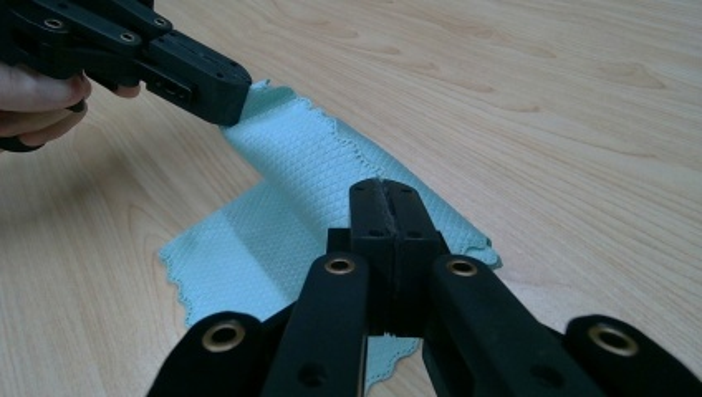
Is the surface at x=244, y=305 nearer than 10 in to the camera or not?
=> Yes
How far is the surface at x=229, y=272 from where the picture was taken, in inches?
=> Roughly 7.3 in
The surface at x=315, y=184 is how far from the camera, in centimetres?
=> Roughly 12.3 cm
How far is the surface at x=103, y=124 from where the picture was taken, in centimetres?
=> Roughly 28.7 cm
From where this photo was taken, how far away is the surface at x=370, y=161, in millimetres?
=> Roughly 121 mm
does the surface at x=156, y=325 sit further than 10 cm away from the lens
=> Yes
